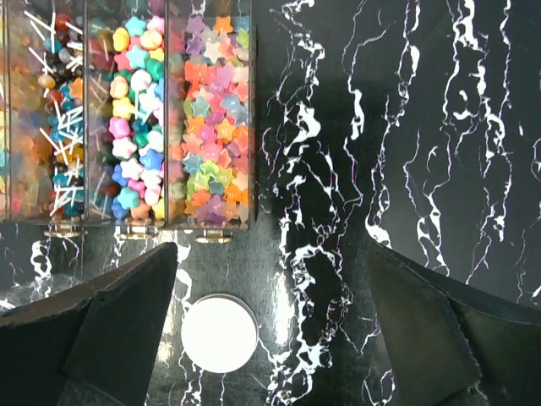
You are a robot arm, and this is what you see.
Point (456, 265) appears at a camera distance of 35 centimetres.
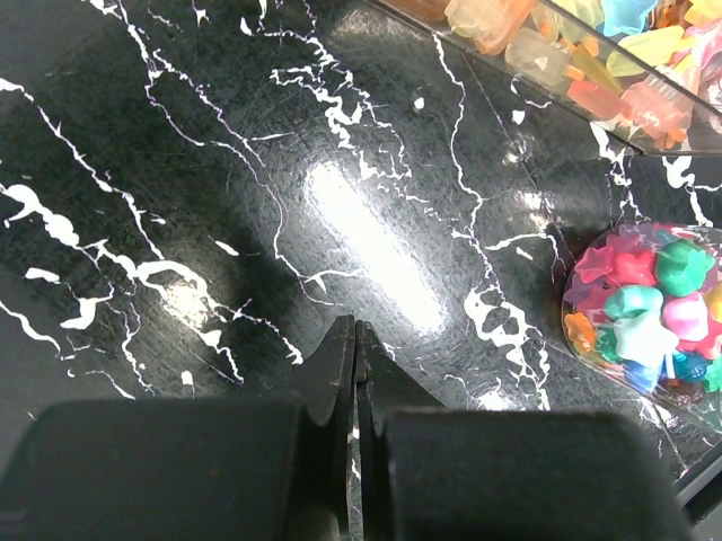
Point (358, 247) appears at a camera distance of 20 centimetres.
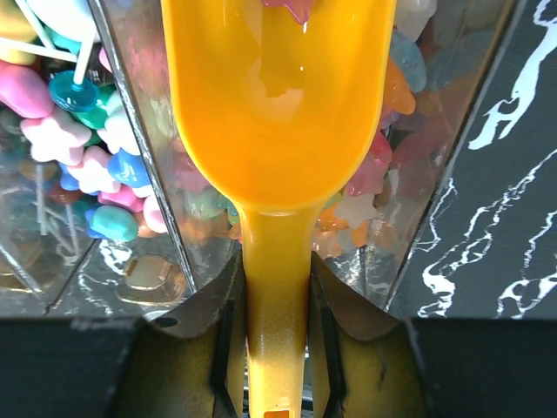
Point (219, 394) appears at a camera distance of 7 centimetres.
